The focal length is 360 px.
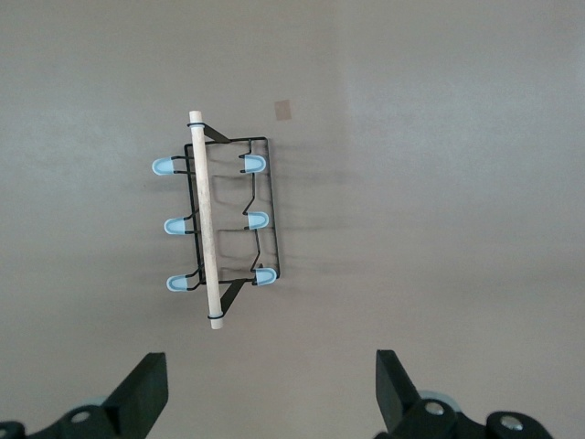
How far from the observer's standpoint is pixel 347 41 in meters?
0.541

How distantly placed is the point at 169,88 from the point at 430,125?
41.3 cm

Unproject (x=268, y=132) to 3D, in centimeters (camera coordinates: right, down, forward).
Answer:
(-4.3, -14.4, 55.9)

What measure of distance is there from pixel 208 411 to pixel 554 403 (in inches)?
23.48

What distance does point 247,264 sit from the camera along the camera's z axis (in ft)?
1.917

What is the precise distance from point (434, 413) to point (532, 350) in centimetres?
63.3

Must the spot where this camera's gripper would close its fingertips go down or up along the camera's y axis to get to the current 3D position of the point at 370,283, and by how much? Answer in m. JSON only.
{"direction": "down", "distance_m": 0.036}

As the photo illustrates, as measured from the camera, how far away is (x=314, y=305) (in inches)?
23.25

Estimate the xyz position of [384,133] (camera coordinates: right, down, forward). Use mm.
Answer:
(140, -141, 557)

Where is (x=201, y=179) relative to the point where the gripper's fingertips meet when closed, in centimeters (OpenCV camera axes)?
(-9.5, -11.1, 23.3)

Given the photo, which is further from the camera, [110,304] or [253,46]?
[110,304]

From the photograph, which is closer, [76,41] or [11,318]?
[76,41]

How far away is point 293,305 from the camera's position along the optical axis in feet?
1.939

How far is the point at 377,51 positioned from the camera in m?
0.543

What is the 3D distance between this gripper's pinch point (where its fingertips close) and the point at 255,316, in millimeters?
444

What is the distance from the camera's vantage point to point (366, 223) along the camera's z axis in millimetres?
574

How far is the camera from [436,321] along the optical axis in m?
0.591

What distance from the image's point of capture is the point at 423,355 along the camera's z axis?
59.8 cm

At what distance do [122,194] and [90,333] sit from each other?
247 mm

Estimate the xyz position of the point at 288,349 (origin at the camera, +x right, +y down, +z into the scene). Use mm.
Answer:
(-12, 214, 600)

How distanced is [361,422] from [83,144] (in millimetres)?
658

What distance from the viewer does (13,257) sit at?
0.588 m

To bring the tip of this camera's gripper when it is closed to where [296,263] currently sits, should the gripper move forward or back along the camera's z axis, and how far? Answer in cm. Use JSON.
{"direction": "forward", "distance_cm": 41.9}

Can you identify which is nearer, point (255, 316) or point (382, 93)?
point (382, 93)

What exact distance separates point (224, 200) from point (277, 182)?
0.091 m
